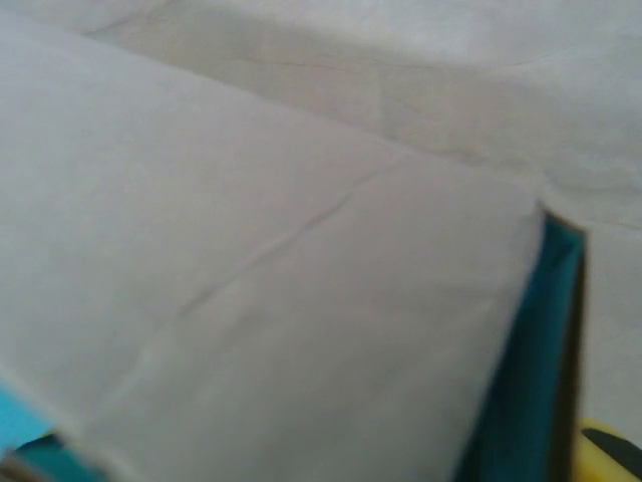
Estimate how far from the lens point (152,225) is. Give it in mm. Tell me briefly.
That's 154 millimetres.

Tell me how far into the scene point (568,305) sits, measured from the camera. Give it in mm. Tell me briefly.
The depth is 128 millimetres.

How far does the camera sit from point (237,24) in mm? Tell me briefly.
Looks like 209 millimetres.

Point (28,366) — depth in mm? Tell me briefly.
Maybe 136 millimetres.

In terms of depth, which comes first from the camera: point (412,282) or point (92,183)? Tell me briefly.
Point (412,282), I think.

So how far away from us is point (492,105) in this picture in mm? Tell me briefly.
156 millimetres from the camera.

